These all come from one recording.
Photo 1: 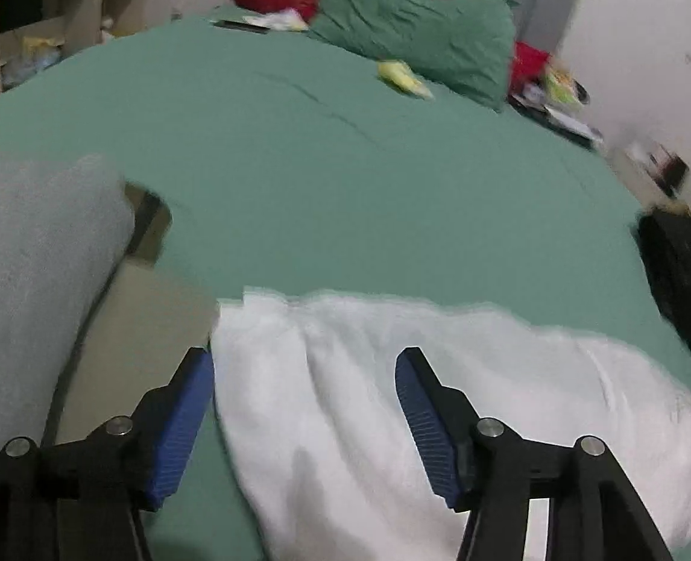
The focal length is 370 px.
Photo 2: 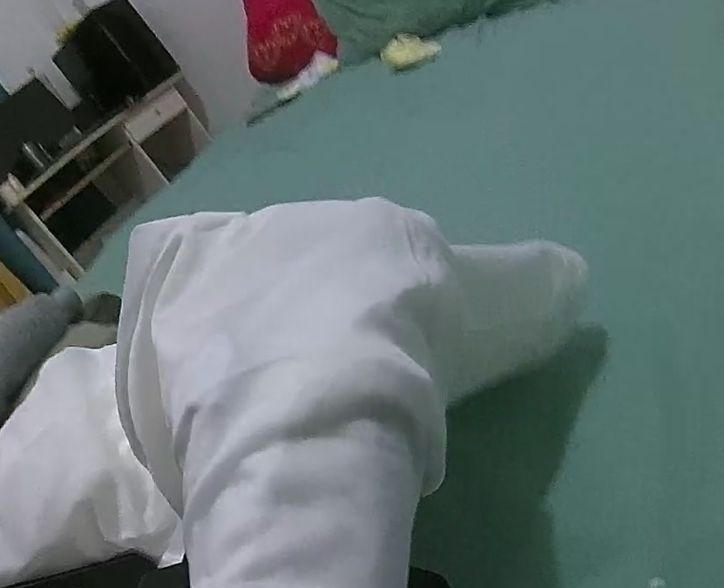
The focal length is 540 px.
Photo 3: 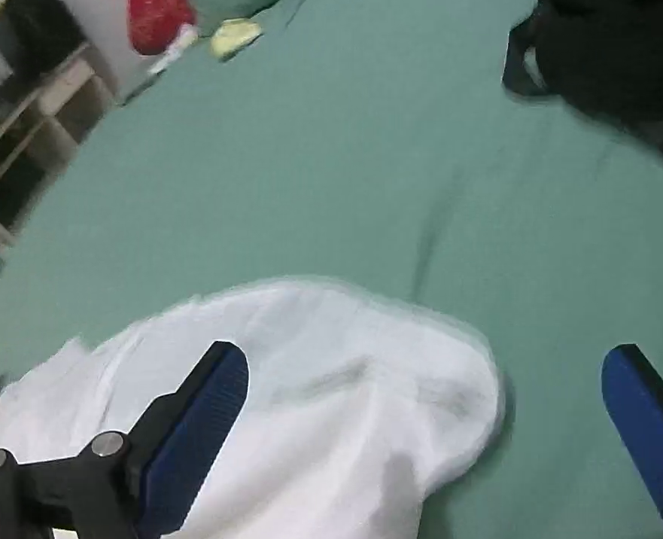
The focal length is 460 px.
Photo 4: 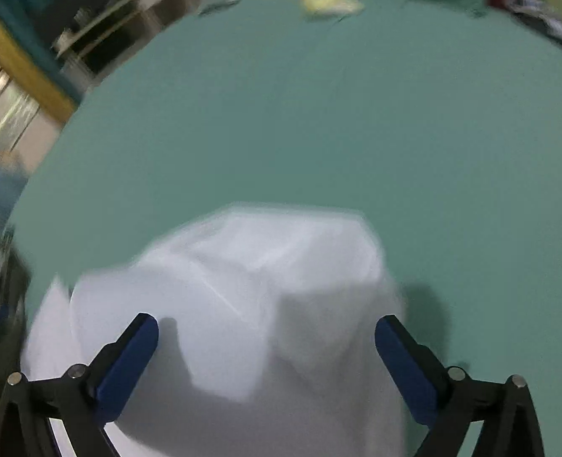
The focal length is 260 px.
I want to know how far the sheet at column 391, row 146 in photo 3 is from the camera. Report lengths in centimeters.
It's roughly 32.5 cm from the lens.
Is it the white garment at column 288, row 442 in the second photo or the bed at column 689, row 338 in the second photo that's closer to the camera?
The white garment, by the look of it.
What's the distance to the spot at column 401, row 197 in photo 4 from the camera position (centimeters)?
Looks like 20.1 cm.
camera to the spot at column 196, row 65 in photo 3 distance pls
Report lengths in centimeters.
It's 89.4 cm away.
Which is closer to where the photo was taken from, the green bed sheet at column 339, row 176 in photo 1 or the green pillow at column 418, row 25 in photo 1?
The green bed sheet.
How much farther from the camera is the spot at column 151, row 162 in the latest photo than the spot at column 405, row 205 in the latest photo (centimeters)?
Around 12.5 cm, I think.
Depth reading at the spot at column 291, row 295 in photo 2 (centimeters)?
Its depth is about 9.7 cm.
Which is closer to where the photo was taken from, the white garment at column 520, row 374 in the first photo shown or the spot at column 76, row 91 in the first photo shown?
The nearer one is the white garment at column 520, row 374 in the first photo shown.
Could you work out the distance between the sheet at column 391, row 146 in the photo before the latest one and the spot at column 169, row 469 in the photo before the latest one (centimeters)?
Around 28.8 cm.
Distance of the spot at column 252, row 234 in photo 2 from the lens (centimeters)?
That's 11.3 cm.
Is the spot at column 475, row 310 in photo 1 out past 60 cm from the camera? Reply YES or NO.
NO.
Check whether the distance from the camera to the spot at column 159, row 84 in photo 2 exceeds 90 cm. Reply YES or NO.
YES.
